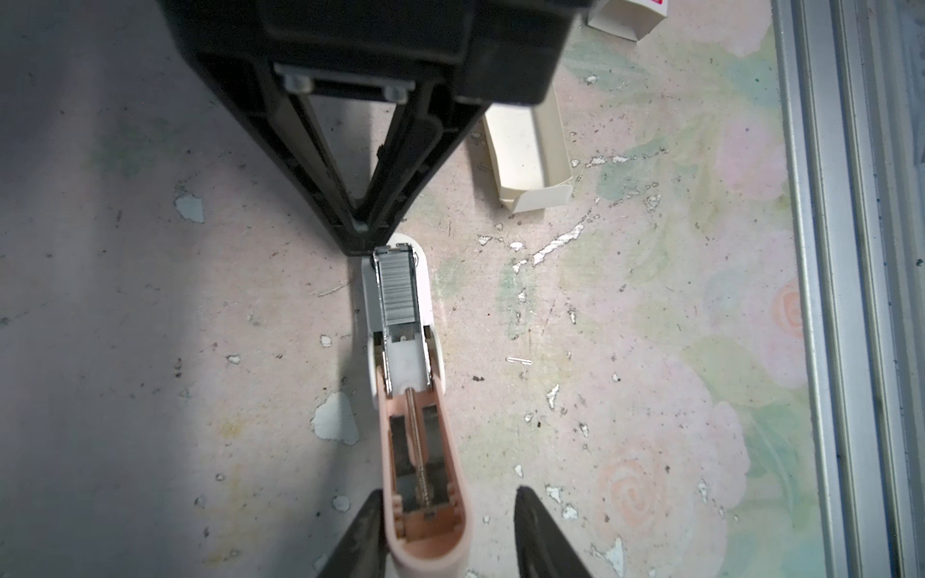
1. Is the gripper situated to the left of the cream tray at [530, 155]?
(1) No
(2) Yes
2
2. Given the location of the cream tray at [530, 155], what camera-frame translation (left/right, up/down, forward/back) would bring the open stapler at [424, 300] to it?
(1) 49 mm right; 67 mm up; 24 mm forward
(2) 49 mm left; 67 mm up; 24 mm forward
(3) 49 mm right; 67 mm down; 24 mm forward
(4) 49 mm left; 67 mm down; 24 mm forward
1
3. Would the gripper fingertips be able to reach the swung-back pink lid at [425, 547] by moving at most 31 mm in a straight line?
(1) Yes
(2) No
1
